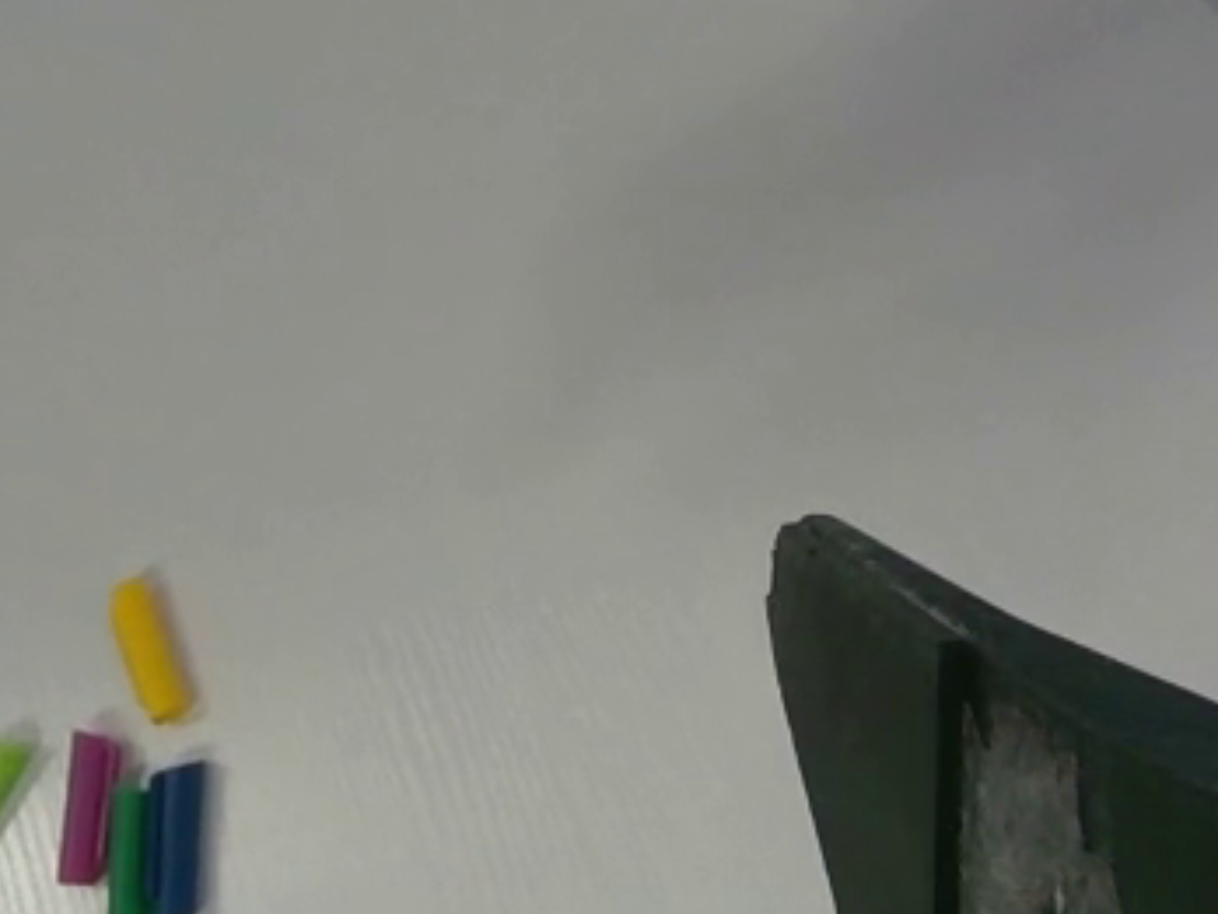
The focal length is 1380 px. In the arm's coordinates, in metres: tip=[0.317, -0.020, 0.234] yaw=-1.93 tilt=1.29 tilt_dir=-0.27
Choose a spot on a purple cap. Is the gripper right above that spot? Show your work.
Purple cap: pixel (96, 758)
Spot straight below the gripper: (676, 765)
Gap right in the image ≈ -0.160 m
Gap up in the image ≈ 0.006 m
Image right, in the arm's axes = (cos(yaw), sin(yaw)) = (cos(-1.93), sin(-1.93)) = (-0.352, -0.936)
Image up, in the arm's axes = (-sin(yaw), cos(yaw)) = (0.936, -0.352)
Move = gap right * image right + gap up * image up = -0.160 * (-0.352, -0.936) + 0.006 * (0.936, -0.352) = (0.062, 0.148) m
Target = tip + move = (0.317, -0.020) + (0.062, 0.148) = (0.379, 0.128) m
Distance to move = sqrt(0.062^2 + 0.148^2) = 0.160 m
Lined up (within 0.02 m)? 0.160 >= 0.02, so no
